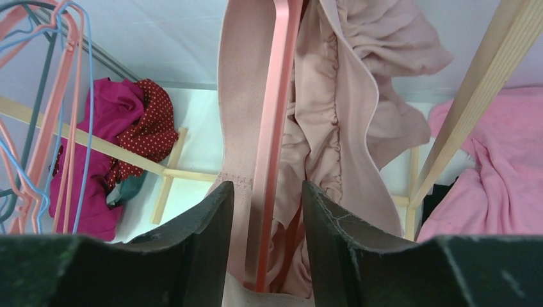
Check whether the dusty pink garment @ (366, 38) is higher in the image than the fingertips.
yes
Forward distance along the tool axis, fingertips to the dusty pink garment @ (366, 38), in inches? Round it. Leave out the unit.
3
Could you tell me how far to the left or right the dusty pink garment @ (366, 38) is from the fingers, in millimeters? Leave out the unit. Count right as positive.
+61
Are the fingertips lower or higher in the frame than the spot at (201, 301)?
higher
